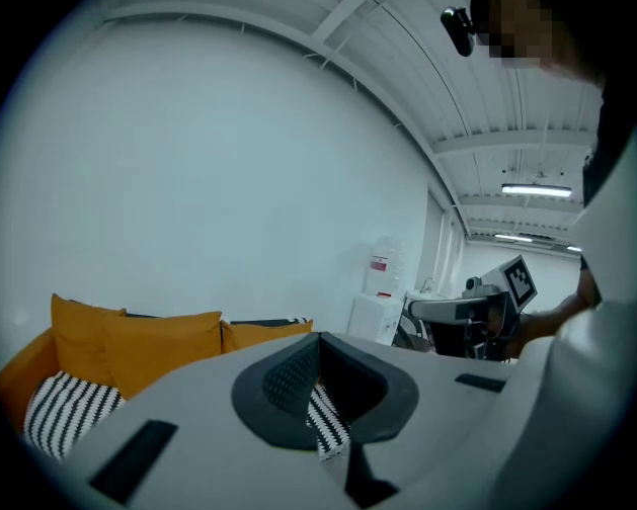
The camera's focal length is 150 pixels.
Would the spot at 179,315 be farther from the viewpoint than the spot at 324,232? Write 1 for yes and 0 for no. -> 0
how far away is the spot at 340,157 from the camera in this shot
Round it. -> 102 cm
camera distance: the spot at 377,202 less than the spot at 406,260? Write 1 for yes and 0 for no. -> 1
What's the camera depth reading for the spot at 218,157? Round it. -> 62 cm
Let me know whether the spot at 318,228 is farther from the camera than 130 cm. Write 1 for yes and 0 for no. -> 0
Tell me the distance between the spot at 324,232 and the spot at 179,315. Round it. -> 98 cm
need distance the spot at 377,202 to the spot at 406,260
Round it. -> 87 cm
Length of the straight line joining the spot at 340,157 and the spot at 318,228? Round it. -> 58 cm
